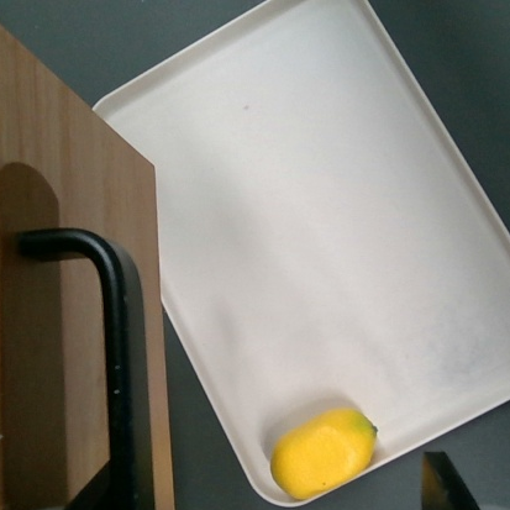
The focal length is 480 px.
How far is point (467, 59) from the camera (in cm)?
38.7
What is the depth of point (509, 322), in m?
0.368
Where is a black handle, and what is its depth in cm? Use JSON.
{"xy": [124, 408], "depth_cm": 12.5}
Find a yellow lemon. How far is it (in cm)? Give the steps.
Pixel: (322, 455)
Edges: (276, 480), (372, 425)
Size in pixels = sqrt((372 - 276)^2 + (480 - 425)^2) = 111 px
Real size ≈ 8.1 cm
Depth = focal length * real size / size in pixels = 480 * 8.1 / 111 = 35.0 cm
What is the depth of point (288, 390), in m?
0.385
